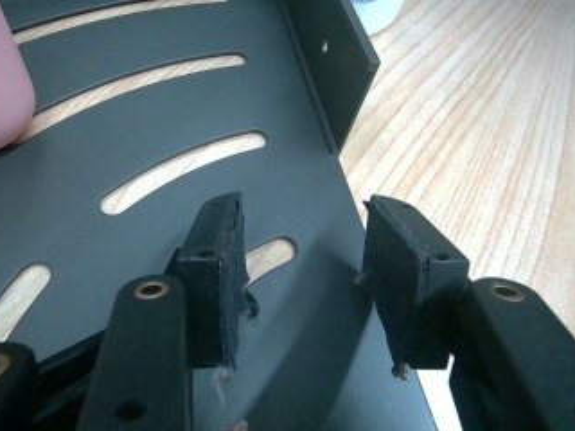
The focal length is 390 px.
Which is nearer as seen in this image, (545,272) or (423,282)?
(423,282)

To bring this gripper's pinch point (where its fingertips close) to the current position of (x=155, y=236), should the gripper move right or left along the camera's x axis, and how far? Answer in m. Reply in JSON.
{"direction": "left", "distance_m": 0.038}

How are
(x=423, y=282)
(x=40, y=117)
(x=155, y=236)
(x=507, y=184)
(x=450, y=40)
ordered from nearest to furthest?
1. (x=423, y=282)
2. (x=155, y=236)
3. (x=40, y=117)
4. (x=507, y=184)
5. (x=450, y=40)

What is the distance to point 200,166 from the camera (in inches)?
4.37

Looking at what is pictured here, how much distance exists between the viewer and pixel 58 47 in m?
0.137

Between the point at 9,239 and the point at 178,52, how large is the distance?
91 millimetres

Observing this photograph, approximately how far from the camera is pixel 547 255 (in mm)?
130

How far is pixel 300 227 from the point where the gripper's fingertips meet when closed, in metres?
0.010

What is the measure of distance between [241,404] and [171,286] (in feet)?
0.105

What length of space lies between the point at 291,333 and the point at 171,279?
0.112 ft

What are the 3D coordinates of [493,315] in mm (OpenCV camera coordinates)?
(32, 16, 62)

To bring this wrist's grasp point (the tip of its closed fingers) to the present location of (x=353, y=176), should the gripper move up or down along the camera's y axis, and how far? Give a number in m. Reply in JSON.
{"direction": "up", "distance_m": 0.020}

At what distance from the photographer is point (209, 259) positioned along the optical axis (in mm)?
69

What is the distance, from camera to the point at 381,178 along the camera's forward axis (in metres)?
0.134

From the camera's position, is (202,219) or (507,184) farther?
(507,184)

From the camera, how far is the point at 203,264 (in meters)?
0.069

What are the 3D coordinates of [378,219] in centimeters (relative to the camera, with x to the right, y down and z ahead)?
(2.1, 0.1, 9.2)

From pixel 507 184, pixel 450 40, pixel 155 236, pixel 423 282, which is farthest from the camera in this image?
pixel 450 40

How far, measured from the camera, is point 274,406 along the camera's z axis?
0.269 ft

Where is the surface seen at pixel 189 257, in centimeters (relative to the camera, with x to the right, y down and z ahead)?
(-1.8, 0.8, 7.0)

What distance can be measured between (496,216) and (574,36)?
0.139 meters

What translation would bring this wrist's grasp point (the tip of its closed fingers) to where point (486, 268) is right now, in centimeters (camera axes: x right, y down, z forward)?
(5.7, 0.9, 0.9)

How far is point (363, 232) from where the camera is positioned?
108 mm

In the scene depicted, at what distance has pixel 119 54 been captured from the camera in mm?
140

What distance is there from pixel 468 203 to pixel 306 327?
0.078 metres

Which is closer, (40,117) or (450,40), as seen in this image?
(40,117)

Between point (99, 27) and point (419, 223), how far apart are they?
13.8cm
